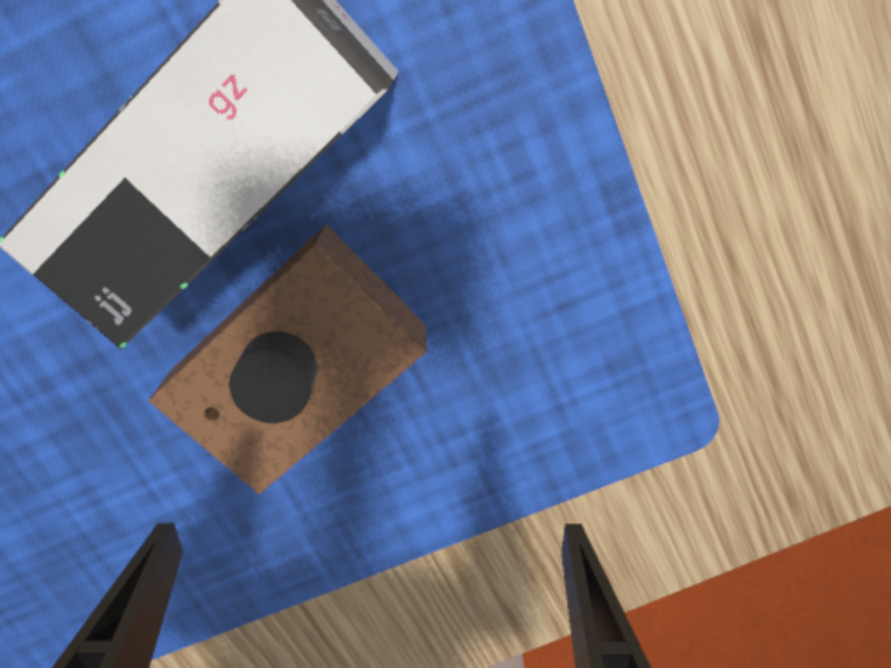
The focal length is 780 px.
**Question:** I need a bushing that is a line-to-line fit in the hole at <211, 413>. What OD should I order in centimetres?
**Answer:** 0.4

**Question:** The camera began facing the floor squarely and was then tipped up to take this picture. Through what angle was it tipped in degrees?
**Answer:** 22

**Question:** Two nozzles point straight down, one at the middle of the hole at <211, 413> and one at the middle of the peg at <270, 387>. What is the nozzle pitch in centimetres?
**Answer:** 2.6

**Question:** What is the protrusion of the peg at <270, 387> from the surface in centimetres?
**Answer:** 1.4

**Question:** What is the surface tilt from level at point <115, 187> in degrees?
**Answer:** 0

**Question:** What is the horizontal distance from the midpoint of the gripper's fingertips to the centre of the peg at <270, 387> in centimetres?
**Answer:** 3.8

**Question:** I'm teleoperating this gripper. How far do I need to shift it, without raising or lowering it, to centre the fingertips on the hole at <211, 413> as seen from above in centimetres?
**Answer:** 6.4

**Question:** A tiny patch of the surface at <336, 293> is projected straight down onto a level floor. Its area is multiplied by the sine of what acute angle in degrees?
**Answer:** 90

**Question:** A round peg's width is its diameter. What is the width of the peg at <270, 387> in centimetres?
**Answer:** 2.2

